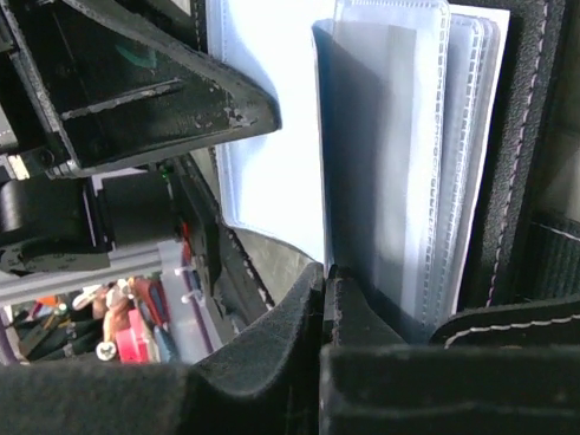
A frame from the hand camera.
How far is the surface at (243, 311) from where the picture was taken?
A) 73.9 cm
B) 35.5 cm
B

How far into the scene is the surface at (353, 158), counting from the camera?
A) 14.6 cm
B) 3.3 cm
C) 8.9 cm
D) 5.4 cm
A

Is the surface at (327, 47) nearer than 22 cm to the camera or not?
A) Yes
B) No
A

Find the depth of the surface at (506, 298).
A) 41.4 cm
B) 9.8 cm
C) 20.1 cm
B

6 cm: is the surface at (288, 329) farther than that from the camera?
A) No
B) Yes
B

